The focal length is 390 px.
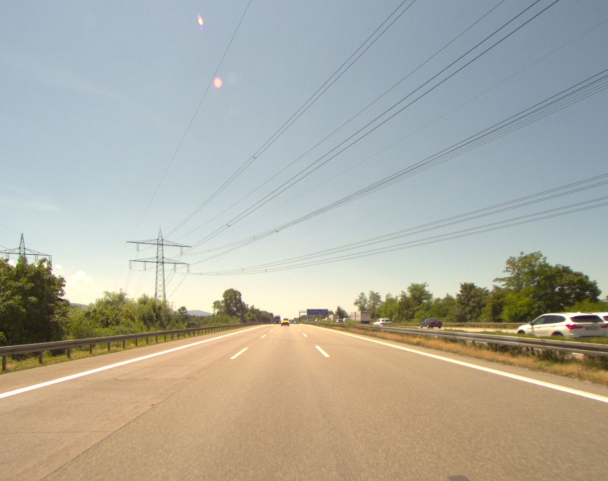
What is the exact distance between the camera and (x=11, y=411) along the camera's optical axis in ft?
22.3

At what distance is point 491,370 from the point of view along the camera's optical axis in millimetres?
10884

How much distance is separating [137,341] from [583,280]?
51.0 metres

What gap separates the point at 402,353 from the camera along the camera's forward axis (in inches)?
648

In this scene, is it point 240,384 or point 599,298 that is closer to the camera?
point 240,384

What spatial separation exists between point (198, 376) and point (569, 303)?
51546 millimetres

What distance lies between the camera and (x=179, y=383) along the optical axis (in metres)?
9.76

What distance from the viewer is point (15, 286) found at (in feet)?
60.1

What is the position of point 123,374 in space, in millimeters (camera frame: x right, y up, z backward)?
(-5711, -4185, -11527)

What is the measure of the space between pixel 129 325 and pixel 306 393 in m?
28.0

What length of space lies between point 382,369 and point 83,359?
1293 centimetres

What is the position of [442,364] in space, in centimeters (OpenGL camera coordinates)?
(452, -406, -1243)

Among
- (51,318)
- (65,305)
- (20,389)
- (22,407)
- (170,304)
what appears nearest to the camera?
(22,407)

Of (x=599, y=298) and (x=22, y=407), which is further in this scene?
(x=599, y=298)

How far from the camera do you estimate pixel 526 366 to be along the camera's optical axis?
11.5 m

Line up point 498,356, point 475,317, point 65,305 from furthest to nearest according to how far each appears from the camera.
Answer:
1. point 475,317
2. point 65,305
3. point 498,356

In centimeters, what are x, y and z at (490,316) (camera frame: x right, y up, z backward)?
(2708, -1119, -5726)

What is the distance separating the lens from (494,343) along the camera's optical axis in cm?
1460

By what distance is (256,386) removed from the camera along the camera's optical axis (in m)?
8.96

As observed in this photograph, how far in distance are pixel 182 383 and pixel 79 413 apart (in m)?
3.26

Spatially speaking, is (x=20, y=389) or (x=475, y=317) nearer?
(x=20, y=389)

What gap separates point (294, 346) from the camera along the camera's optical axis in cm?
2155

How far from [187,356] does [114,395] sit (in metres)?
8.89
